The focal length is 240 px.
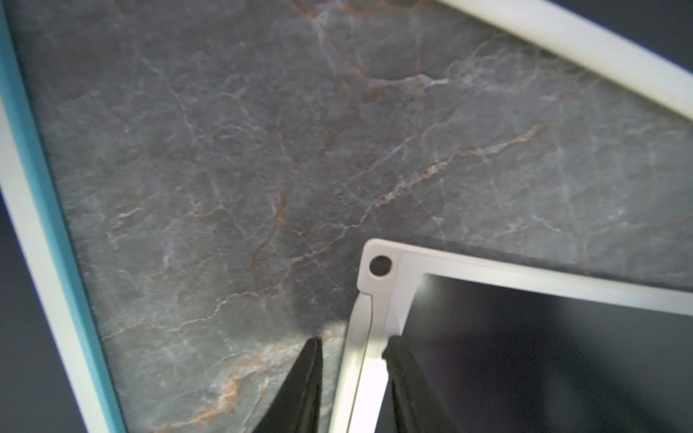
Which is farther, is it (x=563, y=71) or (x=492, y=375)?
(x=492, y=375)

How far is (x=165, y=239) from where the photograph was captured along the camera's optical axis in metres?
0.085

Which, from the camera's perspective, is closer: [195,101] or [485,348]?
[195,101]

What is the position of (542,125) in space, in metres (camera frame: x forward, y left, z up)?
(0.075, -0.061, 0.026)

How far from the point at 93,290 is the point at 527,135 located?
6.33 inches

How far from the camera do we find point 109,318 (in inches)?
3.72

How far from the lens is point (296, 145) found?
0.077 metres

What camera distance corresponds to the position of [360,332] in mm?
93

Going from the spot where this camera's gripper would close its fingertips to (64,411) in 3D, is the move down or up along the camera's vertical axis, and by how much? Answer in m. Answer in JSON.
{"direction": "down", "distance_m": 0.030}

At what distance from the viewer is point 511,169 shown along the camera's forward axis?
0.260 feet

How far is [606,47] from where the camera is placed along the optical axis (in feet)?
0.226

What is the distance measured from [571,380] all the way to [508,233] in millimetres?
73

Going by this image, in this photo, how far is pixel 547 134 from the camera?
0.250 feet

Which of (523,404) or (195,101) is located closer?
(195,101)

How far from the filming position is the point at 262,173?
79mm

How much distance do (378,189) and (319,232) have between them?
2.5cm

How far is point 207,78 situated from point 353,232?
0.063m

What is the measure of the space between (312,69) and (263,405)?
0.129m

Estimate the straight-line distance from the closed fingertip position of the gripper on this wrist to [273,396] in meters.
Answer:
0.043

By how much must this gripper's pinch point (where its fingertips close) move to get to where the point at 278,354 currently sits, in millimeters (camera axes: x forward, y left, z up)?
(5, 29, -4)

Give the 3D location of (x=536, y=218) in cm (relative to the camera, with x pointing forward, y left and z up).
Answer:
(8.4, -6.6, -0.2)

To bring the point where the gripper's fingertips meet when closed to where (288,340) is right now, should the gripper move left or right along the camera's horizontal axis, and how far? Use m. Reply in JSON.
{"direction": "left", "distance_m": 0.024}

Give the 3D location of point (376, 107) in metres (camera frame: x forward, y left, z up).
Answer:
(0.074, -0.009, 0.030)

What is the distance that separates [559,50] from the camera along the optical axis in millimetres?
69

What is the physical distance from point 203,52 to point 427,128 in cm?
6.9
